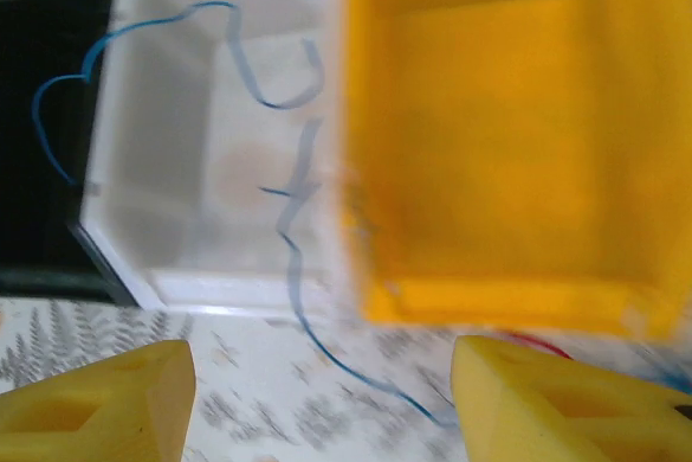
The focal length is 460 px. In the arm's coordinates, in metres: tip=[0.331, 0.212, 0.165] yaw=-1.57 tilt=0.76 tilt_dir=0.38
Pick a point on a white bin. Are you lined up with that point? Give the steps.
White bin: pixel (173, 283)
Spot straight below the gripper: (407, 330)
Error right in the picture ~ -0.115 m
Error up in the picture ~ 0.023 m
Picture right, in the arm's axes = (cos(yaw), sin(yaw)) = (cos(-1.57), sin(-1.57)) = (0.001, -1.000)
Picture up, in the arm's axes = (-sin(yaw), cos(yaw)) = (1.000, 0.001)
Move = error right * picture right + error up * picture up = -0.115 * (0.001, -1.000) + 0.023 * (1.000, 0.001) = (0.023, 0.115) m
Target = tip + move = (0.331, 0.212) + (0.023, 0.115) = (0.354, 0.327) m
Length of the move = sqrt(0.023**2 + 0.115**2) = 0.117 m
Lined up (within 0.02 m)? 0.117 >= 0.02, so no
